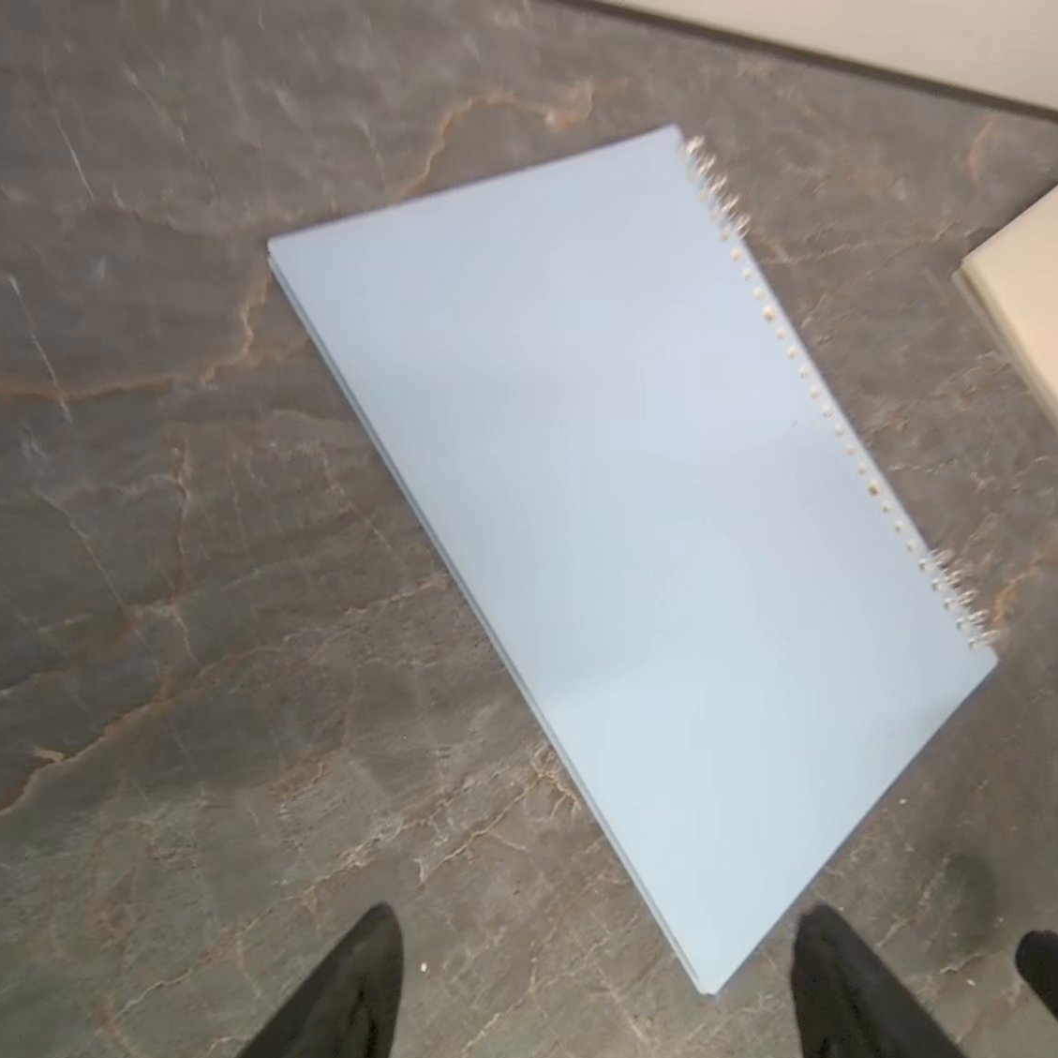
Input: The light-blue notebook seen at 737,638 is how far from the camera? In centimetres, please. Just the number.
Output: 23.6
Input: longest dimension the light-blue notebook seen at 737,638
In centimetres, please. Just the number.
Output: 26.8
